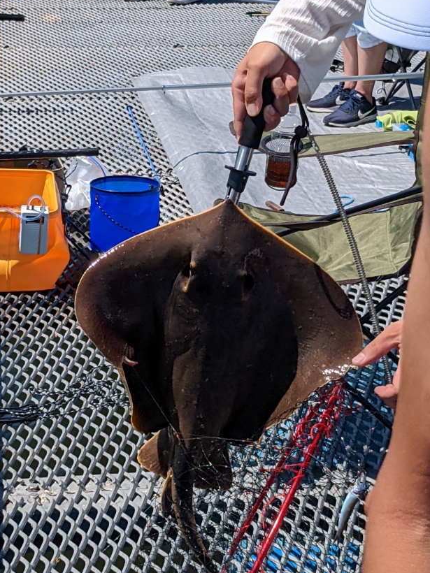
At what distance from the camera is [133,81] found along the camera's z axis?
6064mm

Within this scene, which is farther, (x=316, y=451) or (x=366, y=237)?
(x=366, y=237)

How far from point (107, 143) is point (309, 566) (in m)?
3.44

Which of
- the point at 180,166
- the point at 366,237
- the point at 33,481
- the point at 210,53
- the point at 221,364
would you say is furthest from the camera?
the point at 210,53

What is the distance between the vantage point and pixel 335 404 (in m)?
2.90

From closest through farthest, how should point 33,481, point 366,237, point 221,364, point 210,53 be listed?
point 221,364, point 33,481, point 366,237, point 210,53

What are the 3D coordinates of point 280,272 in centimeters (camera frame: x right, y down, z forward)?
(19, -4, 215)

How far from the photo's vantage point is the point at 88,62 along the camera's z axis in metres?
6.49

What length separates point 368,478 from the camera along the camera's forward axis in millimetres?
2717

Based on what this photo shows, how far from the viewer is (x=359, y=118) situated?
17.7 ft

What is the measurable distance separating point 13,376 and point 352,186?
242 centimetres

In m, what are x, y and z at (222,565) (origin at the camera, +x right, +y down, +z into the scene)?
(0.02, 0.90, 2.32)

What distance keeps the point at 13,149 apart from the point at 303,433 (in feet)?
10.3

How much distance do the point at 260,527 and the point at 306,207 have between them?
2.29 metres

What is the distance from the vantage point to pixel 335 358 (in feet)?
7.20

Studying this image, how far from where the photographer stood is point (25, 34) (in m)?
7.15

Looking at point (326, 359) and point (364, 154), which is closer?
point (326, 359)

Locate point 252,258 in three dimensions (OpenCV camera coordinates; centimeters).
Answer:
(11, -8, 212)

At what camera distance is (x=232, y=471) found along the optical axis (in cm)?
238

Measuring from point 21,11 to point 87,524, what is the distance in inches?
262

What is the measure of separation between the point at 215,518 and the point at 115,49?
528cm

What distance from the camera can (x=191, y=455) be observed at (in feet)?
7.13

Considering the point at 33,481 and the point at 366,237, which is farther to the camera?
the point at 366,237
